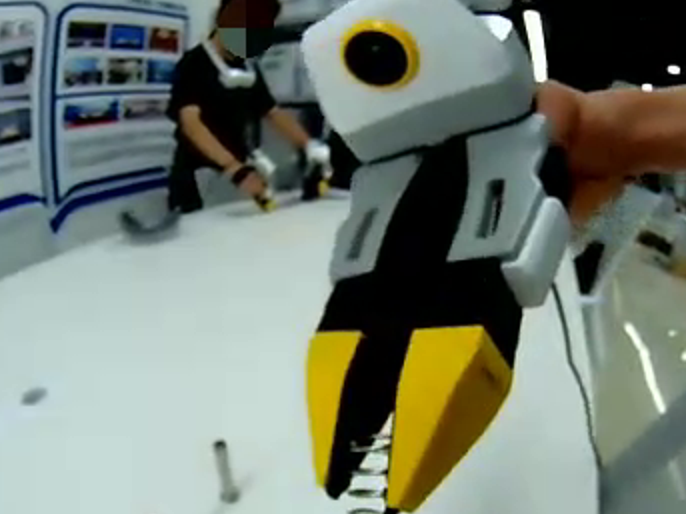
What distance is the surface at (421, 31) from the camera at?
Its depth is about 12.2cm.
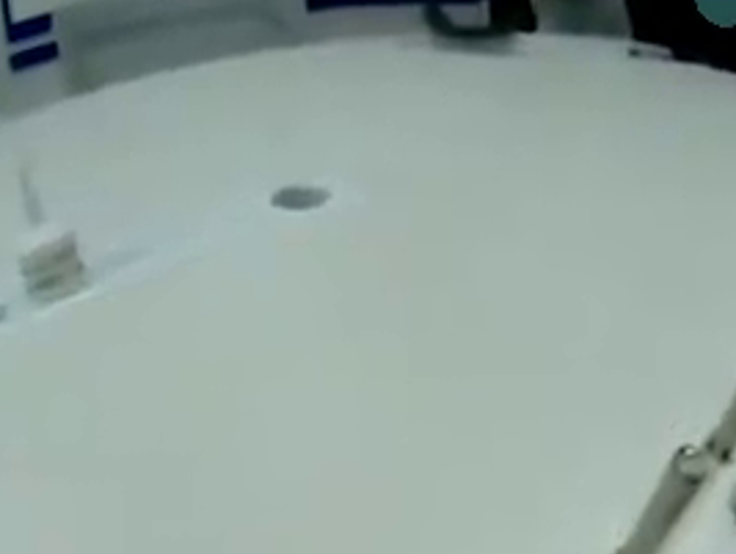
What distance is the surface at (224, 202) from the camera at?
Its depth is about 39.8cm.
